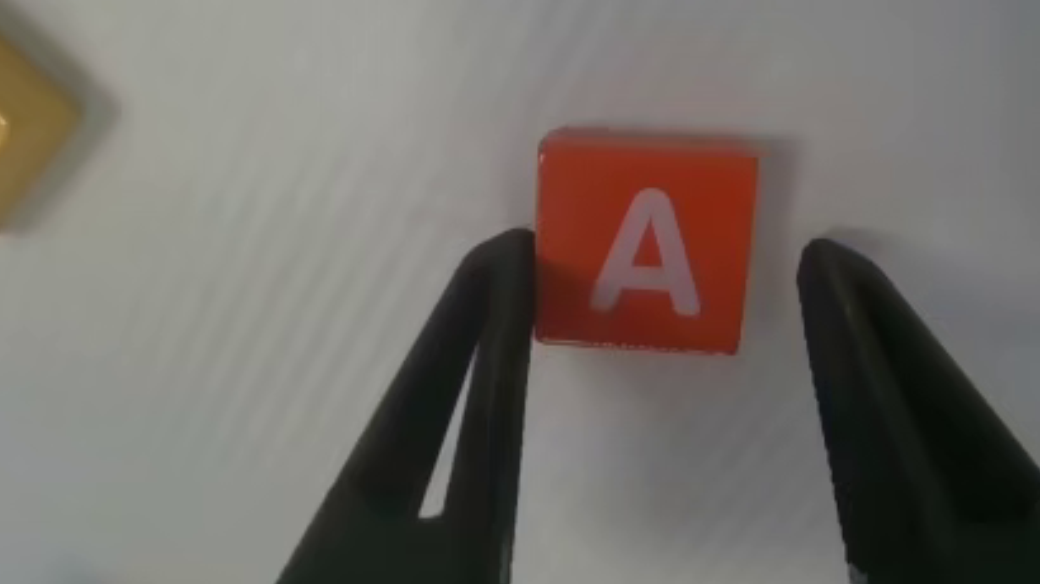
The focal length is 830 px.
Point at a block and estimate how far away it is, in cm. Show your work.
Position in the image: (650, 237)
Endpoints: (636, 346), (650, 133)
Apparent size = sqrt((650 - 636)^2 + (346 - 133)^2) = 213 px
Physical size: about 3.0 cm
Depth = focal length * physical size / apparent size = 830 * 3.0 / 213 = 11.7 cm
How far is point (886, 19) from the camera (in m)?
0.119
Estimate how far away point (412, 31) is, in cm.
12.3
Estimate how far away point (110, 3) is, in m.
0.124
